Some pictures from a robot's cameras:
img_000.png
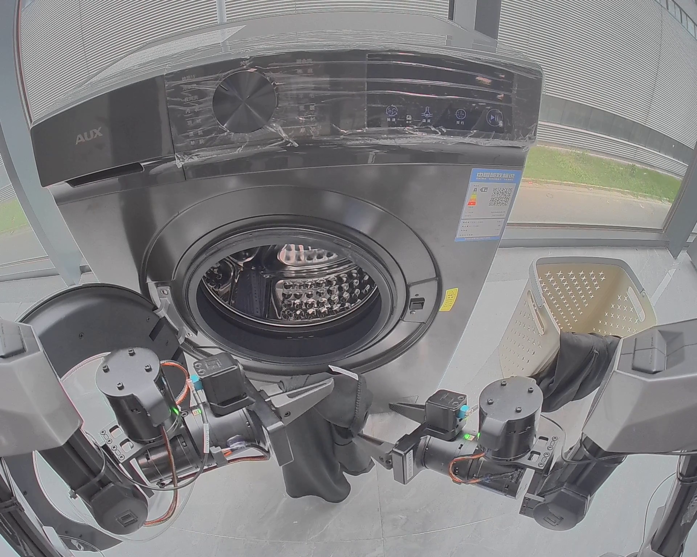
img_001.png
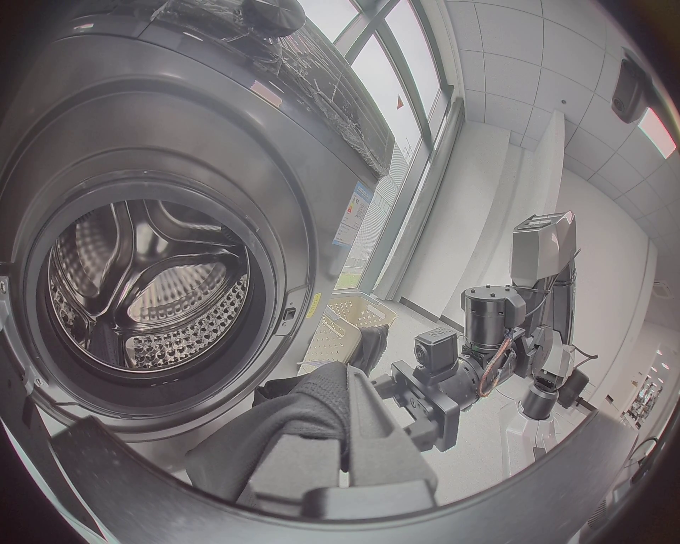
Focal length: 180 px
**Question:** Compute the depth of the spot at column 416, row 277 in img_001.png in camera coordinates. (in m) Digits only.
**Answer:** 2.18

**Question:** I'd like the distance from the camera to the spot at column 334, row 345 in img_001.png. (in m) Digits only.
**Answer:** 0.65

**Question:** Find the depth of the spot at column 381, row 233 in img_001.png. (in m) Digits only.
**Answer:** 1.87

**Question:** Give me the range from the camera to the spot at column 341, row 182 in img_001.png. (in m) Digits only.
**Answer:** 0.25

